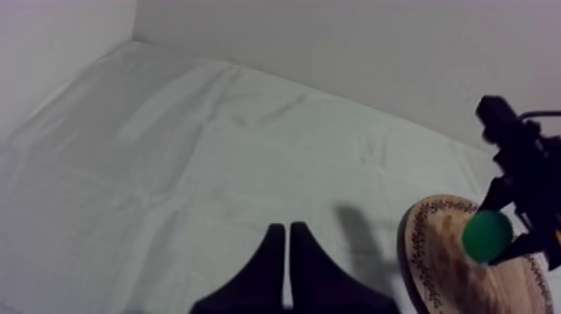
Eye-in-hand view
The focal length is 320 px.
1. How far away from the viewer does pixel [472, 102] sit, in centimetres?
It's about 66.2 cm away.
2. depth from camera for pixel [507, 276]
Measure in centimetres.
36.8 cm.
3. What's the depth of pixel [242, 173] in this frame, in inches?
That's 16.5 in.
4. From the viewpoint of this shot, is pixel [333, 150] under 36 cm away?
no
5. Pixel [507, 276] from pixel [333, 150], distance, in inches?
~13.6 in
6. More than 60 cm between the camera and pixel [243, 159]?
no
